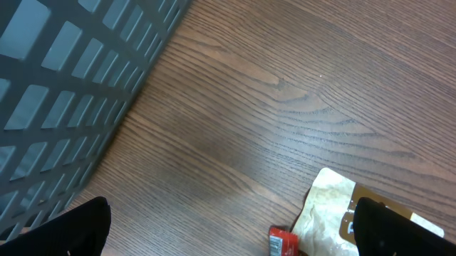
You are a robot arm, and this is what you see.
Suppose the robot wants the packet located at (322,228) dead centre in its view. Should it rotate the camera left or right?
right
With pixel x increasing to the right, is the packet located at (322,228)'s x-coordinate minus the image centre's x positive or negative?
positive
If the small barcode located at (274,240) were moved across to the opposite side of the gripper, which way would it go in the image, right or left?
left
